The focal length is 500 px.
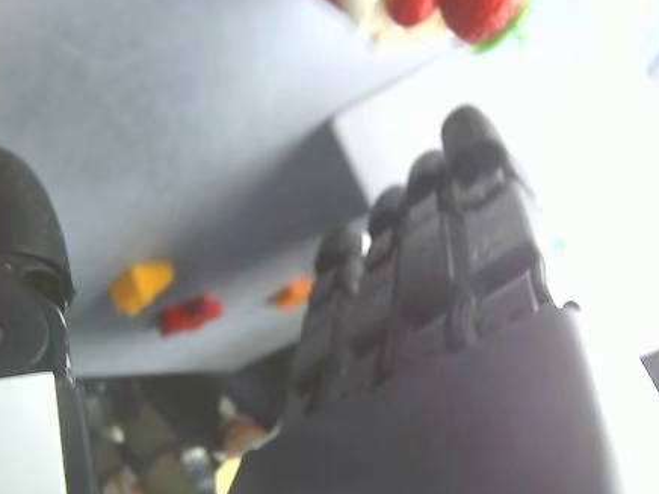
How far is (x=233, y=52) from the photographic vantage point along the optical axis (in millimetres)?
207

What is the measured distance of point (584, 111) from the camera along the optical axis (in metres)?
0.249

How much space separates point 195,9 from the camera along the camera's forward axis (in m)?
0.182

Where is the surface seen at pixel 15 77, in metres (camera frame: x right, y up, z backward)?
(-0.105, 0.056, -0.174)

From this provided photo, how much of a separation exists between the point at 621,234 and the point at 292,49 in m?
0.169

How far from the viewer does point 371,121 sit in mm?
271

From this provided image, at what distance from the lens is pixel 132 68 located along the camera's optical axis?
19.2 centimetres

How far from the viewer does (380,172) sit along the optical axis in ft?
0.861

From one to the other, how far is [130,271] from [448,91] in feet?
0.764

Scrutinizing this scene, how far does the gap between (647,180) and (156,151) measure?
23.0cm

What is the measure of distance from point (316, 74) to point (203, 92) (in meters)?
0.054

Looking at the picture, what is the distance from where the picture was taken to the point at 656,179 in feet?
0.769

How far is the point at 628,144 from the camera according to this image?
0.241 metres

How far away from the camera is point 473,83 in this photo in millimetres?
264

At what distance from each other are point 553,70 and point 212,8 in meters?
0.169

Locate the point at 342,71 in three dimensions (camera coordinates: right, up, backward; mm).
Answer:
(6, 83, -248)

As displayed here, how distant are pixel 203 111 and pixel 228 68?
0.99 inches

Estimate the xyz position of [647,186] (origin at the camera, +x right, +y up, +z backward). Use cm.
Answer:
(14.8, 2.8, -23.4)
